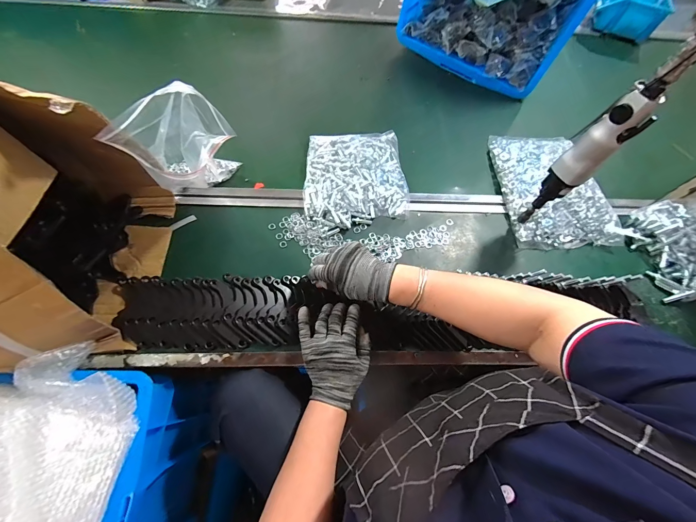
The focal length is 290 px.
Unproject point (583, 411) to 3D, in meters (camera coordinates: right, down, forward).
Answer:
(0.181, 0.116, 0.226)

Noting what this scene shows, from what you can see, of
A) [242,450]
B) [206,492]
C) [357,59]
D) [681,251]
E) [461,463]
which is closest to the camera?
[461,463]

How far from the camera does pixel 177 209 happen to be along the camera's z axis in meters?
0.553

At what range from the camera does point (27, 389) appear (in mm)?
355

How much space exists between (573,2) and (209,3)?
3.116 feet

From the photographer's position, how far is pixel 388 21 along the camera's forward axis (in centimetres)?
84.9

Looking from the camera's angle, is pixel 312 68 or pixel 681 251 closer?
pixel 681 251

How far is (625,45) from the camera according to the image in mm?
885

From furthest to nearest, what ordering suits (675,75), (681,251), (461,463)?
(681,251), (675,75), (461,463)

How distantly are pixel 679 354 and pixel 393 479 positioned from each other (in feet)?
0.825

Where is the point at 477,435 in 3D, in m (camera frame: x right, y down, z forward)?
(0.103, 0.140, 0.235)

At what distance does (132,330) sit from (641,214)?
0.916m

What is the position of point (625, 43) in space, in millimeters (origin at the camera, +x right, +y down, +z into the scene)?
(838, -657, 887)

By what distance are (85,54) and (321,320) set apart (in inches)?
35.84

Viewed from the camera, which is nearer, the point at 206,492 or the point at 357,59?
the point at 206,492

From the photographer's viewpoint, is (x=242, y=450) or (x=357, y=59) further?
(x=357, y=59)

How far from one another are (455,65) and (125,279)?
2.901 feet

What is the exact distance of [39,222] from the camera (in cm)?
43.9

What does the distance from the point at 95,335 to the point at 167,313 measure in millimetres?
93

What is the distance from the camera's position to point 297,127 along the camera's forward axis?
72.0 cm

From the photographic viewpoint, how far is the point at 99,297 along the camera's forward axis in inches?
18.64

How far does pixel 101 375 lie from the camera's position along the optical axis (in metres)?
0.360

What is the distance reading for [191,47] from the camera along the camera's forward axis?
76.9 cm
